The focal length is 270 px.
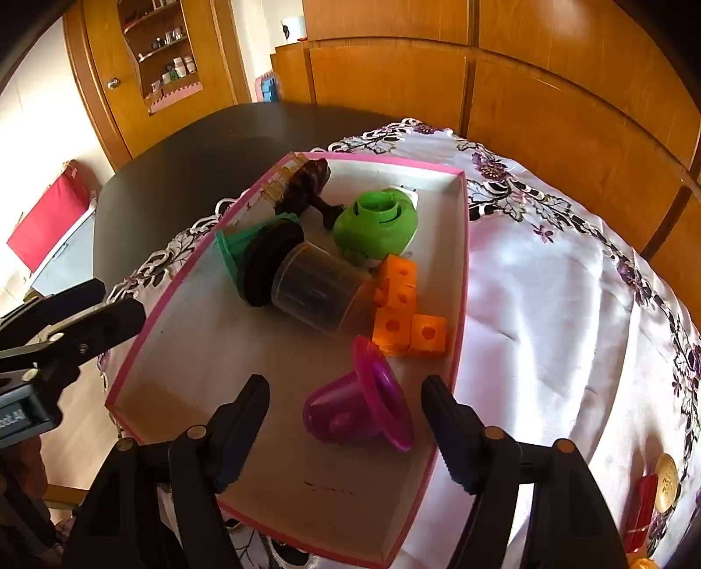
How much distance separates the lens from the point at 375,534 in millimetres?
101

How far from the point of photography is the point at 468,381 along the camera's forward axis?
14.5 centimetres

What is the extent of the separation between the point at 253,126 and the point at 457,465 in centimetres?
62.4

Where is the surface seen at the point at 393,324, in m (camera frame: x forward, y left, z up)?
(0.145, -0.026, -0.010)

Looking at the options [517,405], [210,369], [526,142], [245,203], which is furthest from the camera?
[526,142]

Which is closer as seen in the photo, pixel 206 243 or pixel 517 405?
pixel 517 405

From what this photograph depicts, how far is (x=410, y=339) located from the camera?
139 millimetres

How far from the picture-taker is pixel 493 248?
7.88 inches

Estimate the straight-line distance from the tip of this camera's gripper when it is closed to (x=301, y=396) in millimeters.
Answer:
36

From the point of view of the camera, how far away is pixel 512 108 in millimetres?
267

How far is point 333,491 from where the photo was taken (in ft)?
0.38

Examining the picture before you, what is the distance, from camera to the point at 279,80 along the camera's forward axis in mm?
582

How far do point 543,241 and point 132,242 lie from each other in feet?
1.56

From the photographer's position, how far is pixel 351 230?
17.3 cm

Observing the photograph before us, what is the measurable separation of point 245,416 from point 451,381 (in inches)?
3.65

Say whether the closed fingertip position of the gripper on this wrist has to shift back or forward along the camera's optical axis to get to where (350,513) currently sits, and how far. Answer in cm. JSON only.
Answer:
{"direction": "back", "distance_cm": 2.0}

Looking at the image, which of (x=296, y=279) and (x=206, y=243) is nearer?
(x=296, y=279)

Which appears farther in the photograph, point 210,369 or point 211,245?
point 211,245

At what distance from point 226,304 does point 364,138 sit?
0.31 m

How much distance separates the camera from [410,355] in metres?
0.15

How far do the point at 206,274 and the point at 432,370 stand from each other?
183 millimetres

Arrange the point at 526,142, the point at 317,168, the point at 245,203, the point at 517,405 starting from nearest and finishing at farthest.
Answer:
the point at 517,405 < the point at 317,168 < the point at 245,203 < the point at 526,142

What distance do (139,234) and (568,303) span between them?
483 mm

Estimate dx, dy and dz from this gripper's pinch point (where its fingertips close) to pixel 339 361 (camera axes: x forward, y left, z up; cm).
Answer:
(3.0, 0.4, 0.3)

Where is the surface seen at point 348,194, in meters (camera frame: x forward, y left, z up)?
(0.250, -0.004, 0.110)

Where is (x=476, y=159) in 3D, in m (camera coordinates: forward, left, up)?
(0.289, -0.176, 0.196)

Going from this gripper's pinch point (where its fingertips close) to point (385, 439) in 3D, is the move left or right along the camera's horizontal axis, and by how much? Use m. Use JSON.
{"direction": "right", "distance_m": 0.021}
